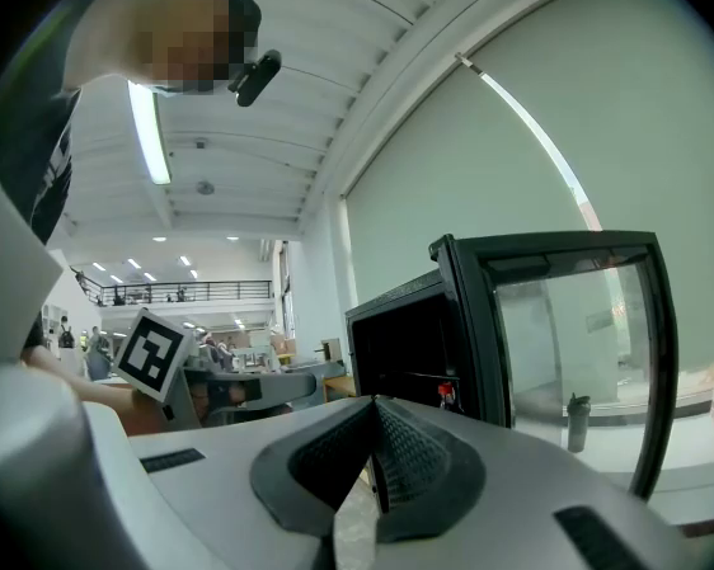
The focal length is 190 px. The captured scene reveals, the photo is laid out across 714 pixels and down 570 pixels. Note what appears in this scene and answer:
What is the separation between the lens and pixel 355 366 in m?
0.46

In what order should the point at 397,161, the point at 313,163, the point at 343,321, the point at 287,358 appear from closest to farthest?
the point at 397,161
the point at 343,321
the point at 313,163
the point at 287,358

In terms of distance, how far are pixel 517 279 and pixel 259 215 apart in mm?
3305

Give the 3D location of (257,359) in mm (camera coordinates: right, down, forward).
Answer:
(-1524, 1104, 2618)

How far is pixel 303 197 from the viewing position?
261.1 cm

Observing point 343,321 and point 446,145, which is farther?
point 343,321

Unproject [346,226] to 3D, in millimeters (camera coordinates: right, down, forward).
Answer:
(-129, -671, 2164)

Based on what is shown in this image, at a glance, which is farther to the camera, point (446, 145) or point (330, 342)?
point (330, 342)

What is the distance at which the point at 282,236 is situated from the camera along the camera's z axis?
302.2cm

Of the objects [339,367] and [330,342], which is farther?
[330,342]

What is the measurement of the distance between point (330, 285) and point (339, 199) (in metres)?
1.07

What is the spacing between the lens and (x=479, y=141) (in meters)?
0.81

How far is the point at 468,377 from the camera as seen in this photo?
13.3 cm

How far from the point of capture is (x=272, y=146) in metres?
1.74

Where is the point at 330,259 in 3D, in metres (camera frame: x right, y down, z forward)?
(-0.278, -0.271, 2.031)

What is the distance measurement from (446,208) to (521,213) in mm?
444

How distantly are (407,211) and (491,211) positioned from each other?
633 millimetres

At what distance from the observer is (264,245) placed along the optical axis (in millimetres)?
4111

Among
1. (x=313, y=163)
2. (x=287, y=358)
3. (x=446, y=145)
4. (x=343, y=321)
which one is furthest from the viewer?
(x=287, y=358)

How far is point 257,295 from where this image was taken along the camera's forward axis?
4.13m

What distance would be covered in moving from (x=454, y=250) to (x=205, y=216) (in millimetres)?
3367

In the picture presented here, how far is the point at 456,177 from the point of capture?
0.96 meters

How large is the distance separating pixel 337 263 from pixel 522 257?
1.89 meters
